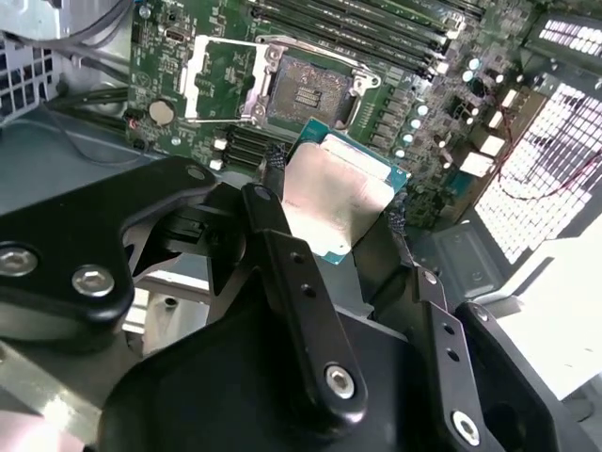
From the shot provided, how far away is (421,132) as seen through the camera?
0.321m

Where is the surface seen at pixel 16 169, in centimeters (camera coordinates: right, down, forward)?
(-20.2, -3.9, 26.3)

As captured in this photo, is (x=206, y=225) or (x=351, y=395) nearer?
(x=351, y=395)

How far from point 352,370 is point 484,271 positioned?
0.239m

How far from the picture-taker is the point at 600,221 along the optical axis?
19.9 centimetres

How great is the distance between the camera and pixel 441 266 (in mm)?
299

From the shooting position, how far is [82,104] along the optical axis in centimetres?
32.7

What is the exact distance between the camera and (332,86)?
11.75 inches

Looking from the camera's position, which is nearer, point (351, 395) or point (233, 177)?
point (351, 395)

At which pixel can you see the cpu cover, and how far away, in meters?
(213, 81), 0.301 meters

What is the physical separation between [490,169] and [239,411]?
0.311 metres

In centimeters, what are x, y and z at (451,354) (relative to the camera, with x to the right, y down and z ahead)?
(3.5, 3.0, 8.6)

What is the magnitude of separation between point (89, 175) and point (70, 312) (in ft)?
0.875

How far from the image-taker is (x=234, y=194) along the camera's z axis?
115 mm

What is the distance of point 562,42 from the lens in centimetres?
24.0

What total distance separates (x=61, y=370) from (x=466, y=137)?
0.334 m

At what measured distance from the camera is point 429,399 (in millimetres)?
71

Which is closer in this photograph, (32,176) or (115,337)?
(115,337)
